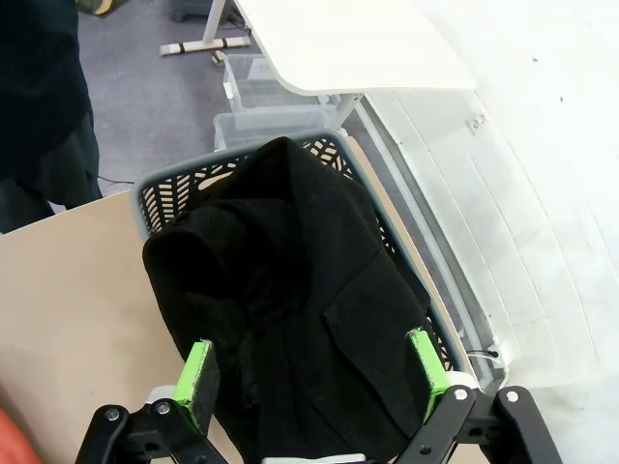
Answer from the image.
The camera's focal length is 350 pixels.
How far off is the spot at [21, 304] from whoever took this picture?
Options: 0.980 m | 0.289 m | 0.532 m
0.289 m
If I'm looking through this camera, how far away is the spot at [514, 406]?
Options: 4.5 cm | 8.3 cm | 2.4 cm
8.3 cm
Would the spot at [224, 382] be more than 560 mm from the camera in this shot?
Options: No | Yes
No
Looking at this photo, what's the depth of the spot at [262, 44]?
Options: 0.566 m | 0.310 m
0.566 m
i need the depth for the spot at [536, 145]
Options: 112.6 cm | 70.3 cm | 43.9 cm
112.6 cm
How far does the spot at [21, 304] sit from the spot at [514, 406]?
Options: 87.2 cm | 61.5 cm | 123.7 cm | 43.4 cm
43.4 cm
